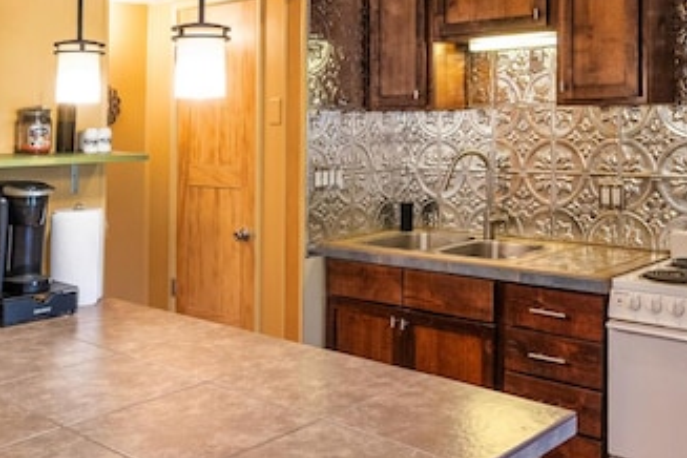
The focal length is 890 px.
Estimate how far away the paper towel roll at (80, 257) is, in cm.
287.3
